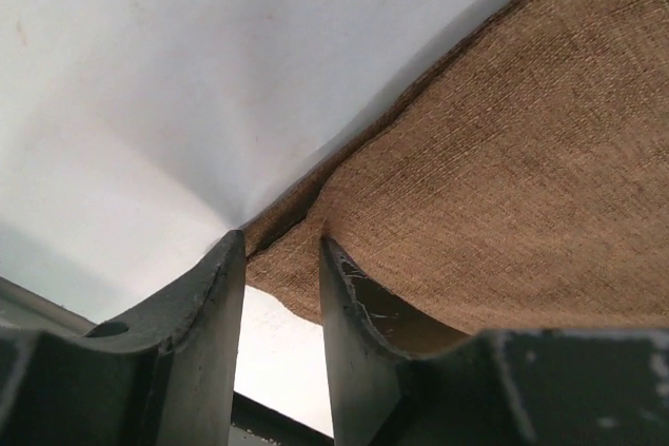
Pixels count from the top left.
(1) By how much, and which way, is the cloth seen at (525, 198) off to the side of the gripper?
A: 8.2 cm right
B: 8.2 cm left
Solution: A: 8.2 cm right
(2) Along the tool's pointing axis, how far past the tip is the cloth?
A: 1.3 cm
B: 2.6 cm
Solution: A: 1.3 cm
